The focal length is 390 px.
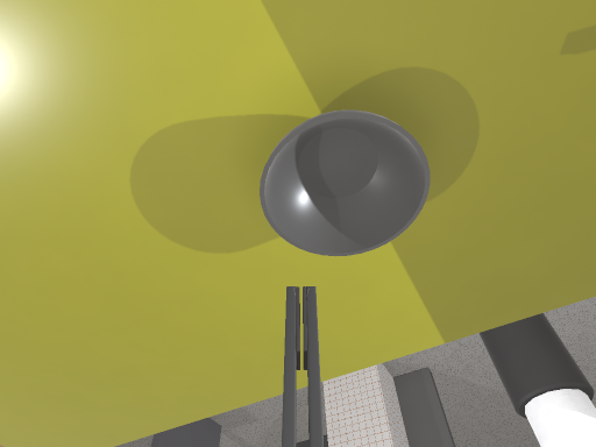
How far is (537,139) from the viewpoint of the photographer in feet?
0.878

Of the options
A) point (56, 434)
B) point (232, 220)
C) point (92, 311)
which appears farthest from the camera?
point (56, 434)

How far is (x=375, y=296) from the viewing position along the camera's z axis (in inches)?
14.37

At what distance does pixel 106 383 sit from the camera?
0.447 meters

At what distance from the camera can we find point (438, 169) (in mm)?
281

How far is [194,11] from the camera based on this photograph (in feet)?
0.700

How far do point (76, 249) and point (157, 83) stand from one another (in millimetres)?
167

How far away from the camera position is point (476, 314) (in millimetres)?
387

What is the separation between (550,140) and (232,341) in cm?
33.3

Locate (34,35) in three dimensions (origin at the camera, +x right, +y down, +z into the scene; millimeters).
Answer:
(-150, -107, 219)

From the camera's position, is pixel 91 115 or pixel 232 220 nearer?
pixel 91 115

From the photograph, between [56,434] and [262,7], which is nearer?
[262,7]

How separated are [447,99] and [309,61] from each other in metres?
0.093

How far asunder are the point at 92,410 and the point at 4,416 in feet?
0.374

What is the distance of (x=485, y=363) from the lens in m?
1.569

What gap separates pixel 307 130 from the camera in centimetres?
24.5

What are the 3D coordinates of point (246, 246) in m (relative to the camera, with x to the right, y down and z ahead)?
(-0.043, 0.019, 0.322)
